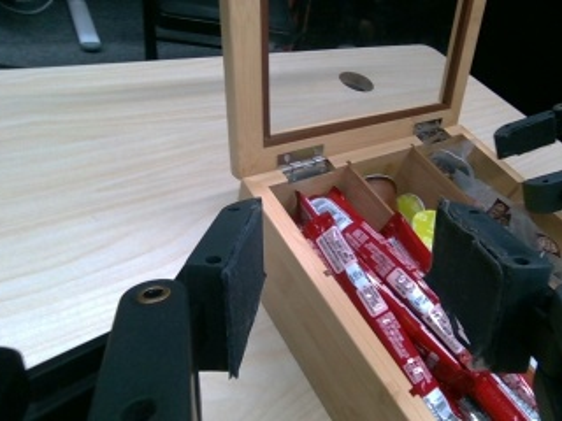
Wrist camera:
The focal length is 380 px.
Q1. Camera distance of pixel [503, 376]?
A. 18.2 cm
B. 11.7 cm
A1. A

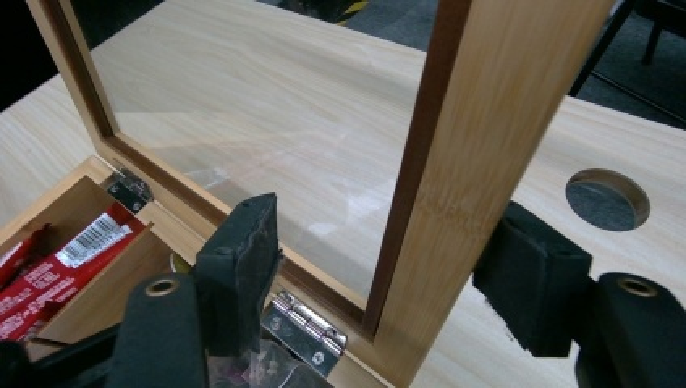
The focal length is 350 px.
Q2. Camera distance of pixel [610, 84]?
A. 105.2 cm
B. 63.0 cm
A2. A

